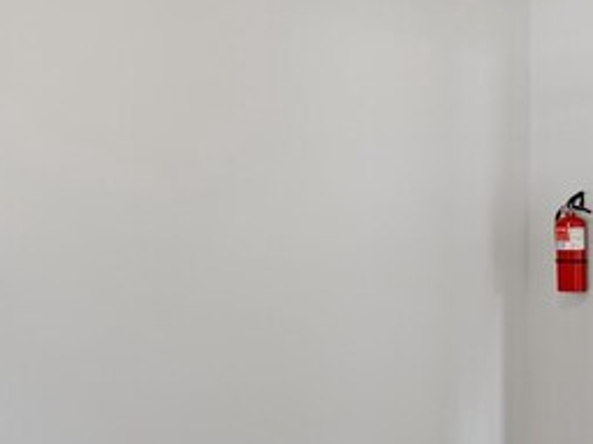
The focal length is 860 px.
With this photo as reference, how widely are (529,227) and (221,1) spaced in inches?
72.0

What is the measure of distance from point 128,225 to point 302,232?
0.75 meters

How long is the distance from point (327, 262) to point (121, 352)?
0.94m

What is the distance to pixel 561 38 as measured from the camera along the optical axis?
3.97 meters

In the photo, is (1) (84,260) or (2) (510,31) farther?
(2) (510,31)

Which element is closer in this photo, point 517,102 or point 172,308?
point 172,308

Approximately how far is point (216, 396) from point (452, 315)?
1.19m

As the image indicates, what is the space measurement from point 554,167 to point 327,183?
112 cm

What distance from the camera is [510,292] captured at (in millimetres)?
4080

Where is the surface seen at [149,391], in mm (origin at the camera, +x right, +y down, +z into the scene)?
(-543, 624, 3157)

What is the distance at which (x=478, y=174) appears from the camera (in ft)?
13.0

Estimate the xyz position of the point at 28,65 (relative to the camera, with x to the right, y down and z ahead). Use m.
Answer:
(-0.92, -0.54, 2.91)

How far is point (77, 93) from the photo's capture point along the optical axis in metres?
3.00

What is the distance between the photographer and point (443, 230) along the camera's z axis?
12.7 ft

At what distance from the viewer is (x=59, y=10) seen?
2955 mm

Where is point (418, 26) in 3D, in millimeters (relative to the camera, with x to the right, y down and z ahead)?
(525, -854, 3794)

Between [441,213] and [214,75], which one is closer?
[214,75]

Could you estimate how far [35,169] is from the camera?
293cm

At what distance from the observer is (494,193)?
4.02 metres

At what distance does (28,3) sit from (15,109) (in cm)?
37

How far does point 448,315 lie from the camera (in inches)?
153
